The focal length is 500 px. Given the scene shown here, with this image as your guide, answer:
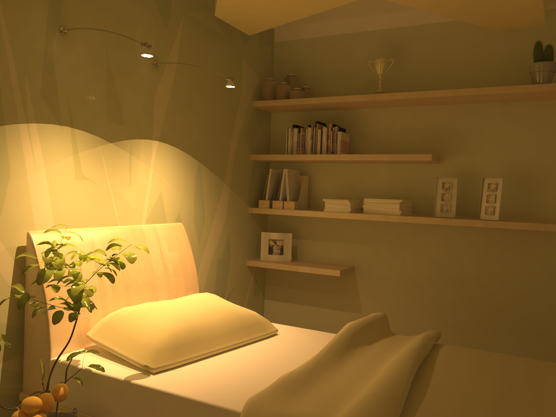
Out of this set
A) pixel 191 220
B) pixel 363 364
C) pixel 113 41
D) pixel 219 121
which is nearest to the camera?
pixel 363 364

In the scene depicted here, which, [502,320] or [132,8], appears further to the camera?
[502,320]

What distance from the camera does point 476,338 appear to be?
11.0 ft

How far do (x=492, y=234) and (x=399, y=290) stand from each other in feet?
2.43

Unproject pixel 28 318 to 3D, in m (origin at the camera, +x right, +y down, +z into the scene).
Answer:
(-1.06, 0.46, 2.12)

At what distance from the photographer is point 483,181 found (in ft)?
10.4

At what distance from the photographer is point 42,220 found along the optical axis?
2.23 meters

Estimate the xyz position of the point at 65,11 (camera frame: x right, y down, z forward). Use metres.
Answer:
(-0.97, -0.90, 2.28)

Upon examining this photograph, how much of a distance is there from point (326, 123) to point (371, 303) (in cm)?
139

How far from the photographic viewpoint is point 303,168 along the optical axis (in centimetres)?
391

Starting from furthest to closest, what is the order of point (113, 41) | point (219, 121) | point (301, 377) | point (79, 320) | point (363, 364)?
point (219, 121)
point (113, 41)
point (79, 320)
point (363, 364)
point (301, 377)

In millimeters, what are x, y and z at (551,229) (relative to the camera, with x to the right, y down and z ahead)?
(1560, 121, 2867)

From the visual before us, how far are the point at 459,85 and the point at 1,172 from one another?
2.78 m

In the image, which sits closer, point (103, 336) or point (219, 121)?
point (103, 336)

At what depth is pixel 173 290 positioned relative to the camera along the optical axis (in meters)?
2.76

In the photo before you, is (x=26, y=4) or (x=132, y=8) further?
(x=132, y=8)

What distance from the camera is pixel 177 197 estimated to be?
9.99 feet

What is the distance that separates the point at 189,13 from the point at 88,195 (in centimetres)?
133

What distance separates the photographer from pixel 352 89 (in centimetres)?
372

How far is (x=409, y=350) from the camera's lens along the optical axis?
1985mm

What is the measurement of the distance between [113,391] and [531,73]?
2823 millimetres

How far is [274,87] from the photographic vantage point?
3775 mm

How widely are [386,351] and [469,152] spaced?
1.73 metres
